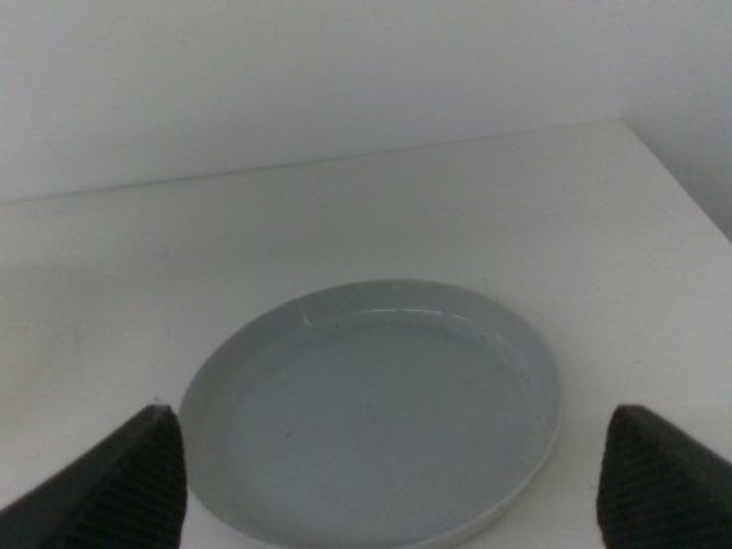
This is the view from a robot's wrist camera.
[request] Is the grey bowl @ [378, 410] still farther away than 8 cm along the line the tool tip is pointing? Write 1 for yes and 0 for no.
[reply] 1
